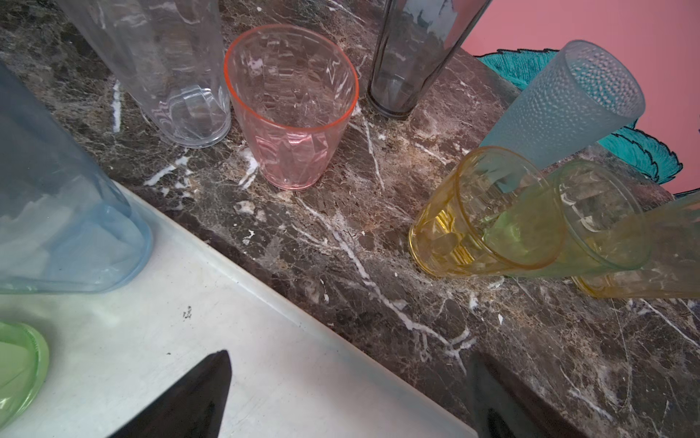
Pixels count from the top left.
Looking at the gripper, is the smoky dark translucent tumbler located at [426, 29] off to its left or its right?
Right!

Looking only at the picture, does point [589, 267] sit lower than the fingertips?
No.

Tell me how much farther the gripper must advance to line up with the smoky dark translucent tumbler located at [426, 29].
It's 19.0 centimetres.

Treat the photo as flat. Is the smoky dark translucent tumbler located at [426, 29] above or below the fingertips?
In the photo, the smoky dark translucent tumbler located at [426, 29] is above the fingertips.

